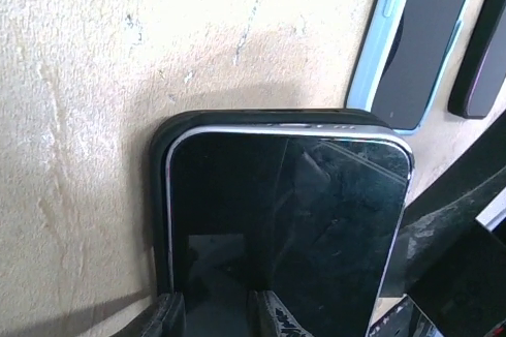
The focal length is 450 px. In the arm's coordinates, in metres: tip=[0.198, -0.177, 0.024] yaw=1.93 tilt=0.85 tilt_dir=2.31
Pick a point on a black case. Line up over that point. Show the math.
Black case: at (159, 180)
Going straight down, the gripper lands at: (214, 298)
Gap right in the picture: about -0.009 m
Gap up in the picture: about 0.043 m
Picture right, in the arm's axes = (cos(yaw), sin(yaw)) = (cos(1.93), sin(1.93)) = (-0.352, 0.936)
Picture up, in the arm's axes = (-sin(yaw), cos(yaw)) = (-0.936, -0.352)
Move = gap right * picture right + gap up * picture up = -0.009 * (-0.352, 0.936) + 0.043 * (-0.936, -0.352) = (-0.037, -0.024) m
Goal = tip + move = (0.198, -0.177) + (-0.037, -0.024) = (0.161, -0.201) m
Length of the move = sqrt((-0.037)^2 + (-0.024)^2) = 0.044 m
Lined up before the move (within 0.02 m)? 0.044 >= 0.02, so no
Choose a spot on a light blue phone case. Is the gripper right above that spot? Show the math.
Light blue phone case: at (375, 60)
Going straight down, the gripper lands at: (214, 298)
Gap right in the picture: about 0.104 m
Gap up in the picture: about 0.061 m
Picture right, in the arm's axes = (cos(yaw), sin(yaw)) = (cos(1.93), sin(1.93)) = (-0.352, 0.936)
Picture up, in the arm's axes = (-sin(yaw), cos(yaw)) = (-0.936, -0.352)
Move = gap right * picture right + gap up * picture up = 0.104 * (-0.352, 0.936) + 0.061 * (-0.936, -0.352) = (-0.094, 0.076) m
Goal = tip + move = (0.198, -0.177) + (-0.094, 0.076) = (0.104, -0.101) m
Length of the move = sqrt((-0.094)^2 + 0.076^2) = 0.121 m
Lined up (within 0.02 m)? 0.121 >= 0.02, so no
